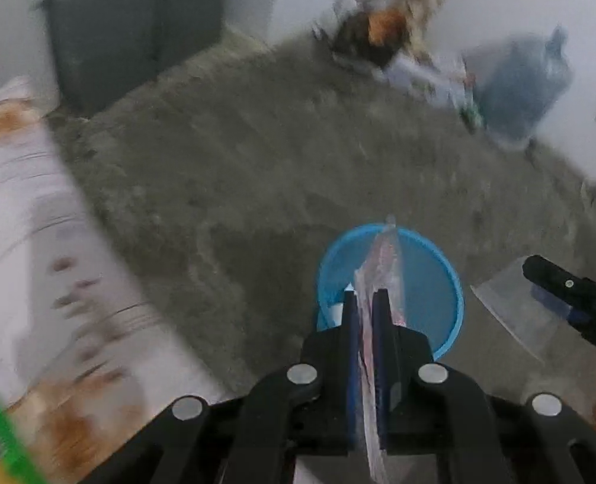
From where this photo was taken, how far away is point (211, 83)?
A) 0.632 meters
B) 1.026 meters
B
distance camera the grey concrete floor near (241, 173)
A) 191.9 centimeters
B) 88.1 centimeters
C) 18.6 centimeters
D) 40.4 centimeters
B
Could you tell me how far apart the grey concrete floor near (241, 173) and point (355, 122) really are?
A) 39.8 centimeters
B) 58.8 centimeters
A
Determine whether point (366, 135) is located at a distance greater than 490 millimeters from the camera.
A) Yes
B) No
A
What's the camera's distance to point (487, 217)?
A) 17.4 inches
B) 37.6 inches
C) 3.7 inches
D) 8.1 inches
B
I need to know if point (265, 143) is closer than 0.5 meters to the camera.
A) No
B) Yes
A
